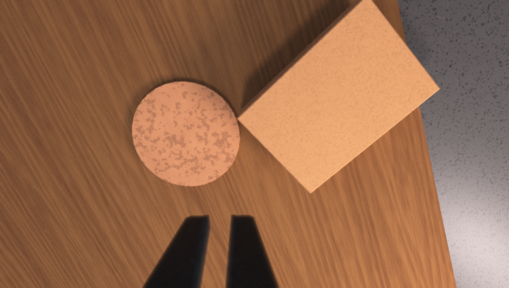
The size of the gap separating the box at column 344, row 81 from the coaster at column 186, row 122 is 0.6 cm.
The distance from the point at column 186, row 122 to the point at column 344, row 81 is 12.9 cm.
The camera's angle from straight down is 16 degrees.
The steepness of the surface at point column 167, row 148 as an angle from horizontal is 0 degrees.
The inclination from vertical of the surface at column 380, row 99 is 90 degrees.
